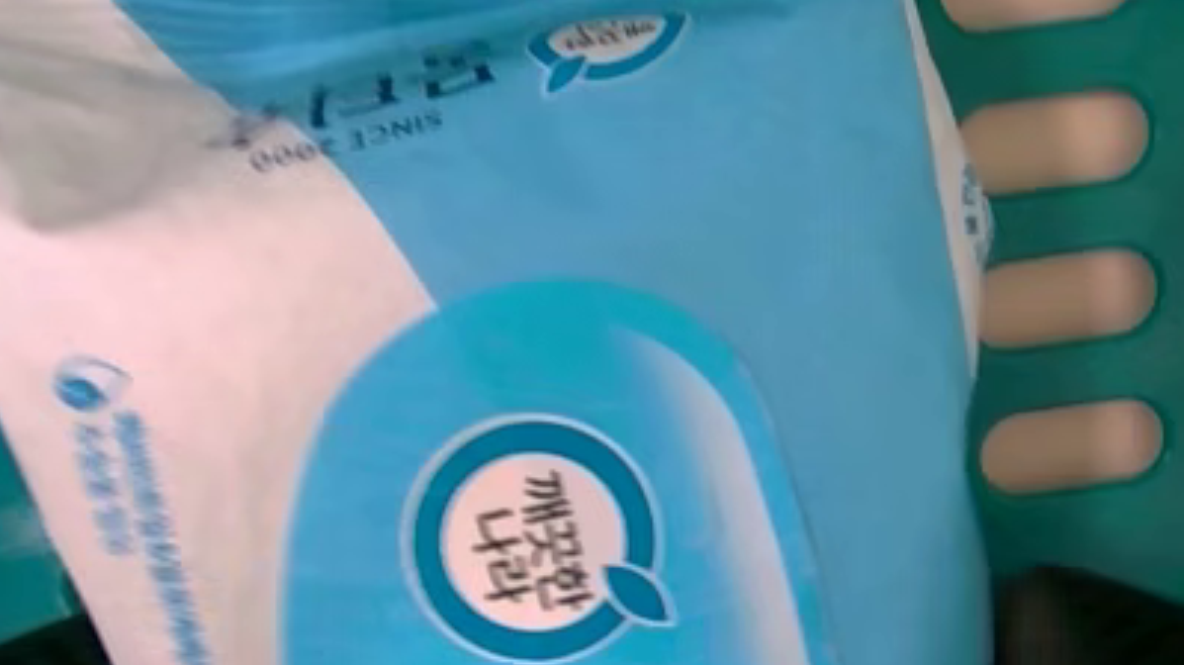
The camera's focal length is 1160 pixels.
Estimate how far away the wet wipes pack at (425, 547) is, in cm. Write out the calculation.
True span ≈ 7.2 cm
Endpoints: (84, 598), (962, 469)
Apparent span = √((962 − 84)² + (598 − 469)²) = 887 px
Distance from the camera = focal length × true span ÷ apparent span = 1160 × 7.2 ÷ 887 = 9.4 cm
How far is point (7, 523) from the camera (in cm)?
13.7
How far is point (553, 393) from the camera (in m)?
0.090
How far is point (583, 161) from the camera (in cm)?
8.9
